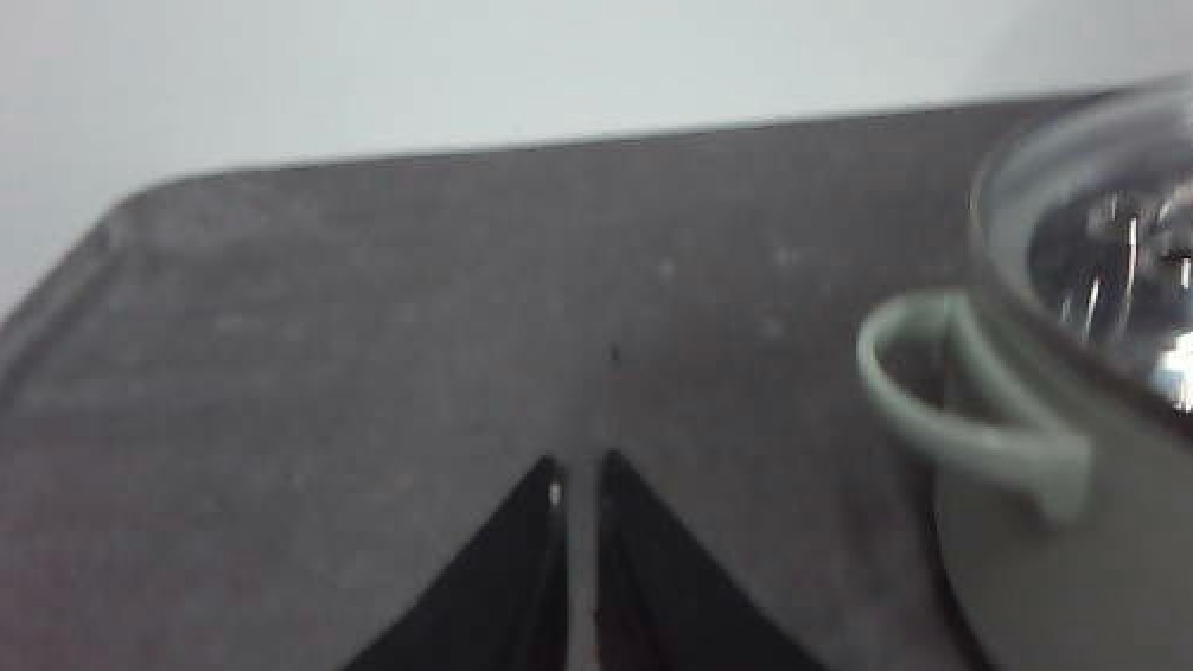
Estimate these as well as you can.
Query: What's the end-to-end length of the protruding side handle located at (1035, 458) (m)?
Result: 0.075 m
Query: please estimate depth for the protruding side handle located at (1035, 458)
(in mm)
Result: 249 mm
